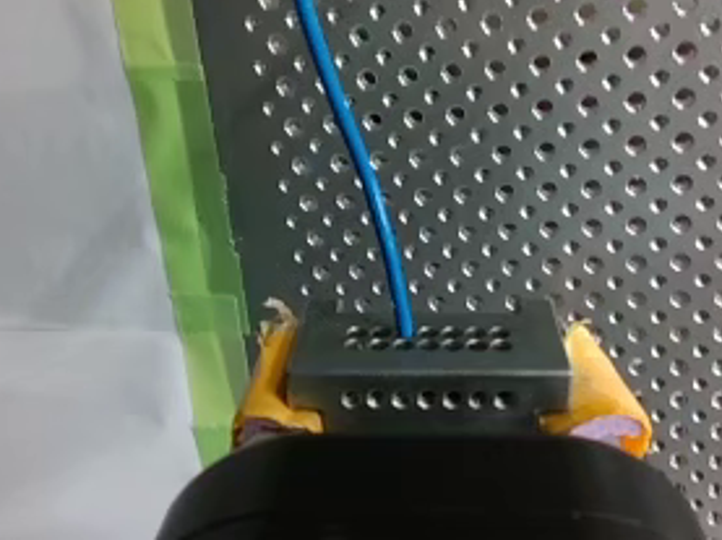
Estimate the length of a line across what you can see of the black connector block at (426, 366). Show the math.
Actual size: about 4.1 cm
Opposite edges: (290, 366), (569, 366)
Size in the image = 569 - 290 = 279 px
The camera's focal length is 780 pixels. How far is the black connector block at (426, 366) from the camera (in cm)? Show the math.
Distance from the camera = focal length * actual size / size in the image = 780 * 4.1 / 279 = 11.5 cm
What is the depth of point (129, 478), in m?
0.511
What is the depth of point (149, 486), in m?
0.510
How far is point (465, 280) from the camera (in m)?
0.401
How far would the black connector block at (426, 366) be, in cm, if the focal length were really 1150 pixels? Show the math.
Distance from the camera = focal length * actual size / size in the image = 1150 * 4.1 / 279 = 16.9 cm
